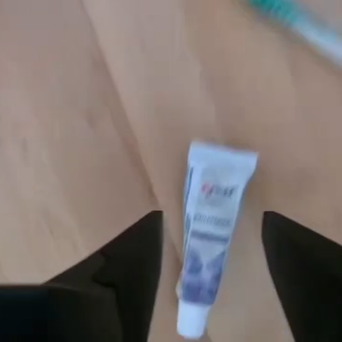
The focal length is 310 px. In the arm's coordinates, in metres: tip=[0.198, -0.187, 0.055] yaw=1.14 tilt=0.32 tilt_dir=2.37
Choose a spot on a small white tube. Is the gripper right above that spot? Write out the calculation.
Small white tube: pixel (211, 223)
Spot straight below the gripper: (196, 207)
Gap right in the picture ≈ 0.007 m
Gap up in the picture ≈ -0.009 m
Picture right, in the arm's axes = (cos(yaw), sin(yaw)) = (cos(1.14), sin(1.14)) = (0.418, 0.909)
Picture up, in the arm's axes = (-sin(yaw), cos(yaw)) = (-0.909, 0.418)
Move = gap right × picture right + gap up × picture up = 0.007 × (0.418, 0.909) + (-0.009) × (-0.909, 0.418) = (0.011, 0.003) m
Goal = tip + move = (0.198, -0.187) + (0.011, 0.003) = (0.209, -0.184) m
Length of the move = √(0.011² + 0.003²) = 0.011 m
Lined up (within 0.02 m)? 0.011 < 0.02, so yes
